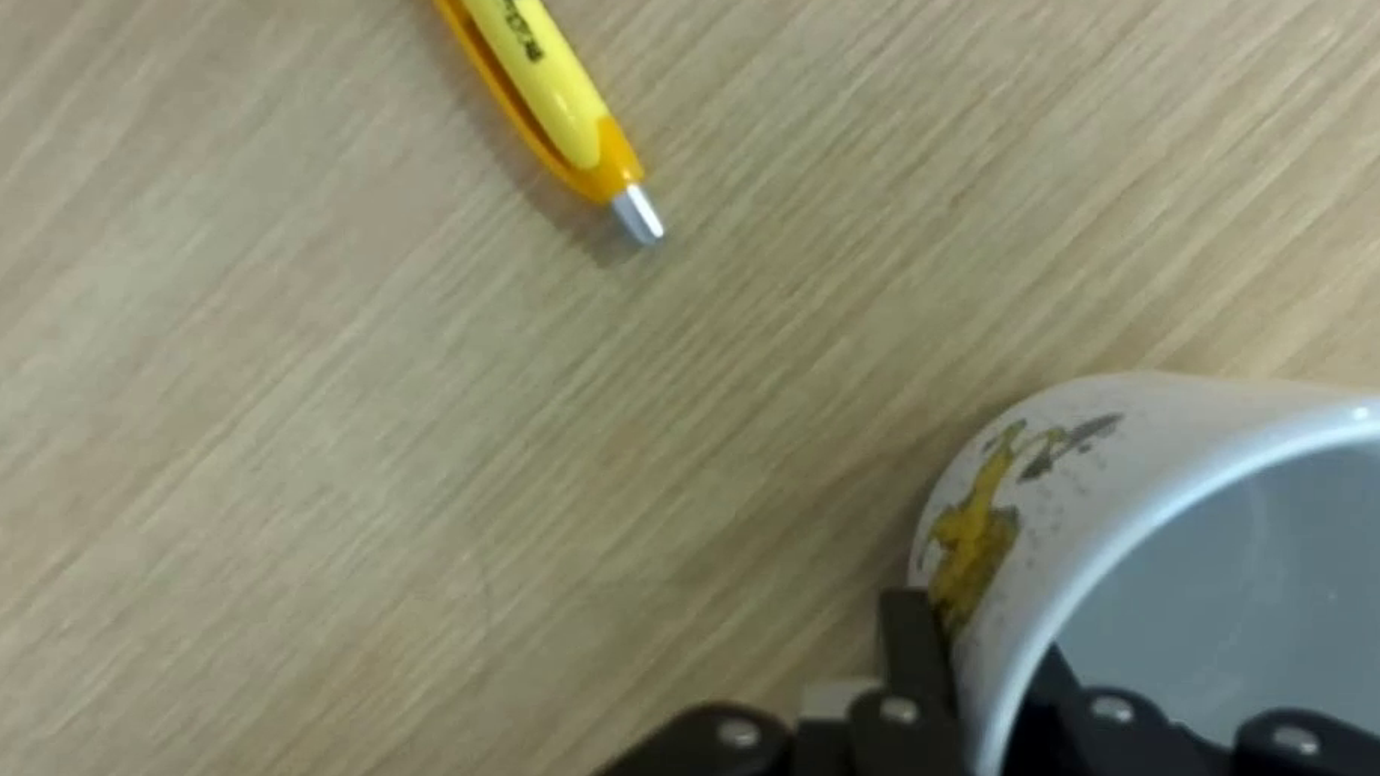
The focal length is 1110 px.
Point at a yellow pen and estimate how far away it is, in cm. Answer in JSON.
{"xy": [537, 80], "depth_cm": 17.4}
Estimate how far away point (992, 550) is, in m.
0.148
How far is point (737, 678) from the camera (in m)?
0.213
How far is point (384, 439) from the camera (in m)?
0.196
